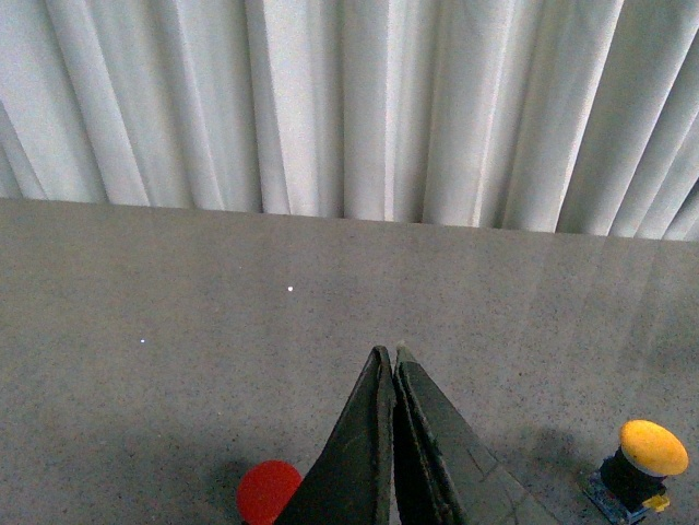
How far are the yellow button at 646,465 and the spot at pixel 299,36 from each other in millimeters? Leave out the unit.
571
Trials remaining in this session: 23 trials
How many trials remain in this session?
23 trials
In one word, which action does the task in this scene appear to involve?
Pressing
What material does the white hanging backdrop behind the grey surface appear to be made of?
Pleated fabric
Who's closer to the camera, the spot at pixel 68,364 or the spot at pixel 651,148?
spot at pixel 68,364
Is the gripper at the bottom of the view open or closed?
The gripper appears to be closed.
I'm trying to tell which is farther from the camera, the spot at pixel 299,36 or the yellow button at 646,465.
spot at pixel 299,36
